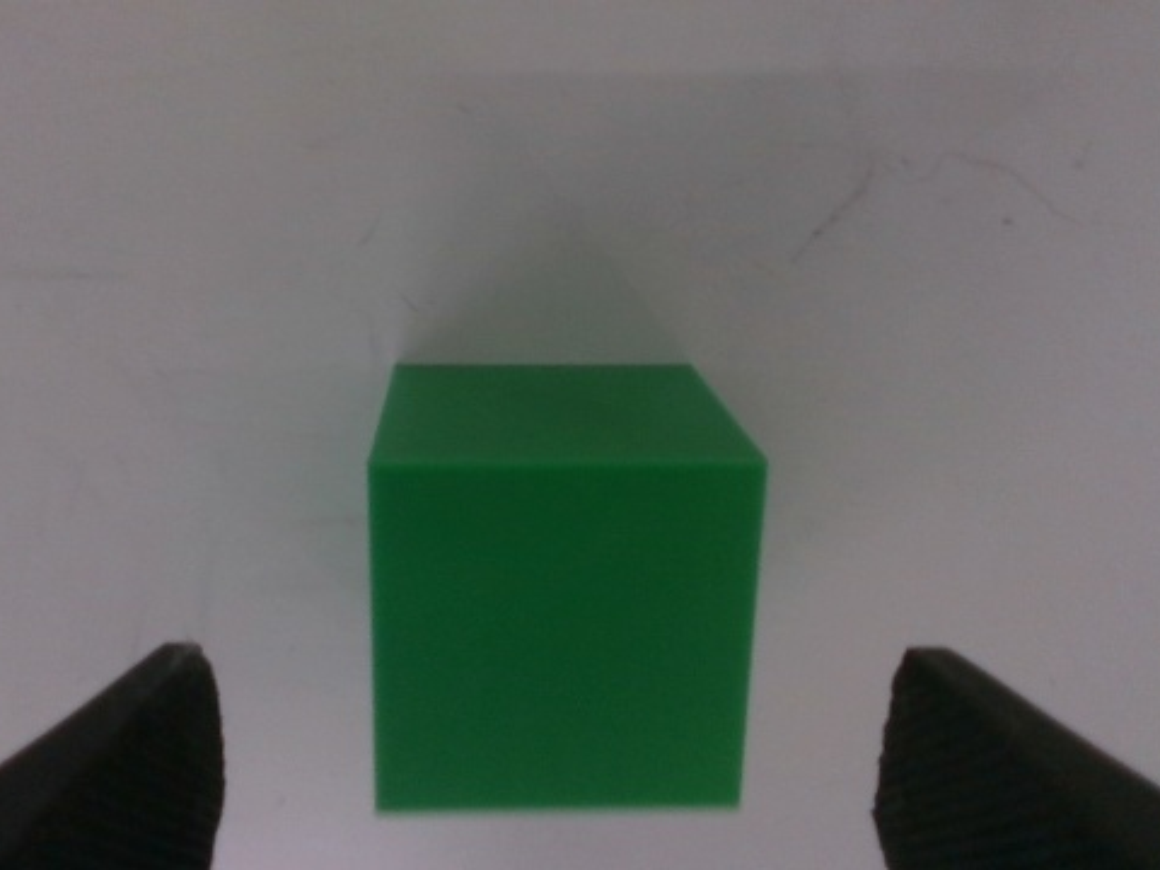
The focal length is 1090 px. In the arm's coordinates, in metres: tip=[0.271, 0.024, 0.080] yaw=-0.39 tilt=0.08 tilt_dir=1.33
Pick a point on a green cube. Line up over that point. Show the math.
Green cube: at (564, 581)
Where the gripper would land: (549, 639)
Gap right in the picture ≈ 0.001 m
Gap up in the picture ≈ 0.008 m
Picture right, in the arm's axes = (cos(yaw), sin(yaw)) = (cos(-0.39), sin(-0.39)) = (0.925, -0.380)
Picture up, in the arm's axes = (-sin(yaw), cos(yaw)) = (0.380, 0.925)
Move = gap right × picture right + gap up × picture up = 0.001 × (0.925, -0.380) + 0.008 × (0.380, 0.925) = (0.004, 0.007) m
Goal = tip + move = (0.271, 0.024) + (0.004, 0.007) = (0.275, 0.031) m
Distance to move = √(0.004² + 0.007²) = 0.008 m
Already lined up (within 0.02 m)? 0.008 < 0.02, so yes
